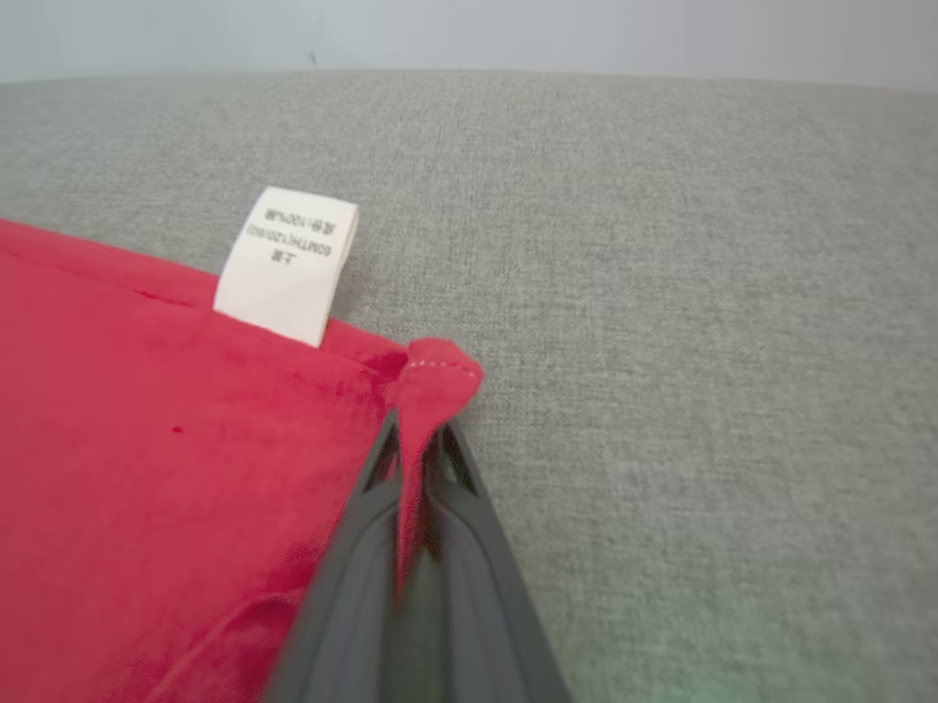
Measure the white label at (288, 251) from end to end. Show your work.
Physical span ≈ 3.2 cm
Edges: (265, 328), (307, 192)
Apparent span = √((307 - 265)² + (328 - 192)²) = 142 px
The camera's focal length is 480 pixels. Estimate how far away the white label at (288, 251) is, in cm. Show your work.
Depth = focal length × physical span / apparent span = 480 × 3.2 / 142 = 10.8 cm
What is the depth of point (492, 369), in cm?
10.7
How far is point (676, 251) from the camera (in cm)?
12.7
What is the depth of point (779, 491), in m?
0.088
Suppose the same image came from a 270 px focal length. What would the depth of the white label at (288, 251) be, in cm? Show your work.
Depth = focal length × physical span / apparent span = 270 × 3.2 / 142 = 6.1 cm
